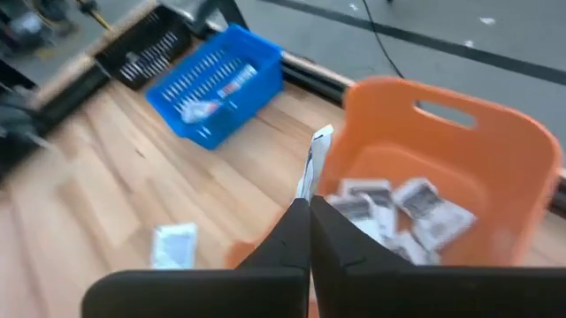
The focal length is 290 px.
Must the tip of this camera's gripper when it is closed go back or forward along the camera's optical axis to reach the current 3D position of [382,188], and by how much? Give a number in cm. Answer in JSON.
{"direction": "forward", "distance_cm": 14.1}

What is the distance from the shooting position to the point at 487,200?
226 millimetres

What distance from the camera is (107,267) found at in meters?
0.318

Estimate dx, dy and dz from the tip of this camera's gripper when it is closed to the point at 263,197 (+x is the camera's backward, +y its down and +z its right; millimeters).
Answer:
(-193, 20, -29)

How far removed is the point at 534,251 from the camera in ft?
0.688

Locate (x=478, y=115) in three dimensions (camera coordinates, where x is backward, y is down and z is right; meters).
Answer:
(-0.202, -0.032, 0.141)

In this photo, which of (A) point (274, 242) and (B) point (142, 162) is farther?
(B) point (142, 162)

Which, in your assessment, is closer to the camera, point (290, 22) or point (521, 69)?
point (521, 69)

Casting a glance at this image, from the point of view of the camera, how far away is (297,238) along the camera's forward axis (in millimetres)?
72

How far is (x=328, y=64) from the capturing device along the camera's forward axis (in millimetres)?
1566

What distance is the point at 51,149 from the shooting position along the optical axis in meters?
0.468

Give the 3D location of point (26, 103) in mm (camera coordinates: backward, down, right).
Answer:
(-528, -106, -472)

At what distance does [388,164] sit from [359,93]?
7.8 cm

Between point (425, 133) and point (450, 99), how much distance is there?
0.041 metres

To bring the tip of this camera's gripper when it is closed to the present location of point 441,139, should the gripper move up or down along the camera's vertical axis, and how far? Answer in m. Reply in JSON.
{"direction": "up", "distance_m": 0.037}

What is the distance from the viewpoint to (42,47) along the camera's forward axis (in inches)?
115.77

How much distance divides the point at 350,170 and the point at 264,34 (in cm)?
184.9

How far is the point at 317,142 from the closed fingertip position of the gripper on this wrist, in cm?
3.3

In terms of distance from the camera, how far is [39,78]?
2.622 metres

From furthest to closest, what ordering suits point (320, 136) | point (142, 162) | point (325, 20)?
point (325, 20)
point (142, 162)
point (320, 136)

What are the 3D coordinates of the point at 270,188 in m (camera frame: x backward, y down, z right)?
(-0.305, 0.030, -0.011)

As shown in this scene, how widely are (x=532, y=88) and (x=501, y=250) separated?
1.358 meters

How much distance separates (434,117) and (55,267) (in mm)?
441

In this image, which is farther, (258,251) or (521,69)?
(521,69)

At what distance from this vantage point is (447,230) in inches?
8.79

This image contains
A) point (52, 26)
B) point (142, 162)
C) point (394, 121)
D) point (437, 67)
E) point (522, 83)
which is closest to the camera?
point (394, 121)

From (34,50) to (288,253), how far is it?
404.8 cm
